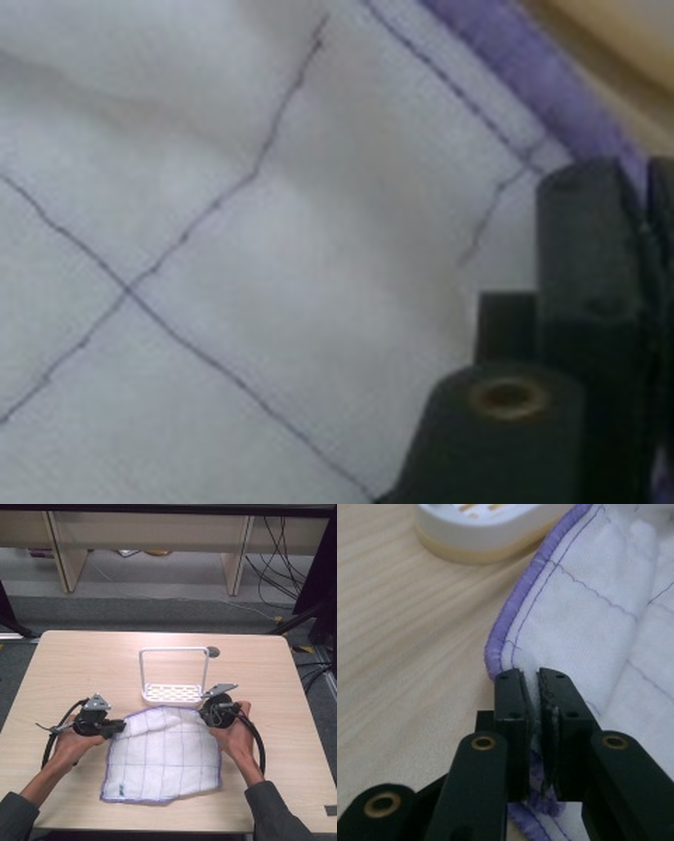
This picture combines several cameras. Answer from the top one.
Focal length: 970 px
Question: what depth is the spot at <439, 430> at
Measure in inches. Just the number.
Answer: 2.6

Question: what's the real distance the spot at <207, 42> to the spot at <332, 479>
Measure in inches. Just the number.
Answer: 2.4

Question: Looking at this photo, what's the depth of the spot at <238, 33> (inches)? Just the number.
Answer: 5.3

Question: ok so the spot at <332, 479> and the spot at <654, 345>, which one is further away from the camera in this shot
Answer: spot at <332, 479>

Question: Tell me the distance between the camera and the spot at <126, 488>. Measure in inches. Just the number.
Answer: 5.2

